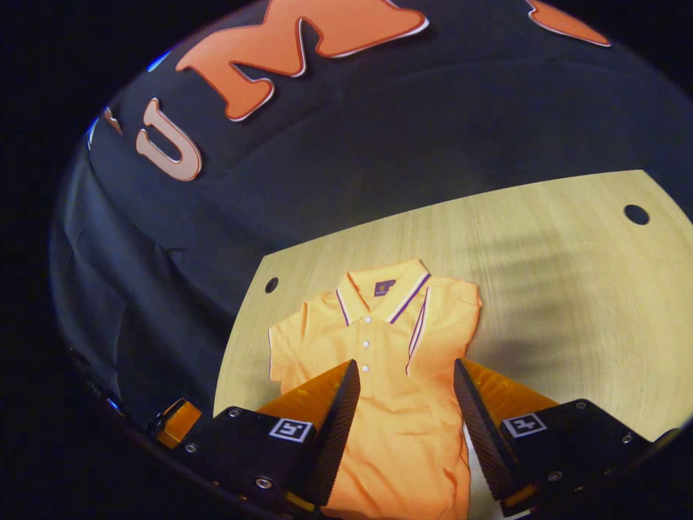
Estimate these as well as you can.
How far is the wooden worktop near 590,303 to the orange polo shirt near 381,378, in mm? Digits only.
296
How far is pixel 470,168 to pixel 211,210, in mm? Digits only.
669
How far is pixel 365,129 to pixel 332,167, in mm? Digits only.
111
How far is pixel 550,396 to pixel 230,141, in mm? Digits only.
665
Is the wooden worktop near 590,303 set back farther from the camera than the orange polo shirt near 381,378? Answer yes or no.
No
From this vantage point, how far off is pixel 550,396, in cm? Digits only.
14.1
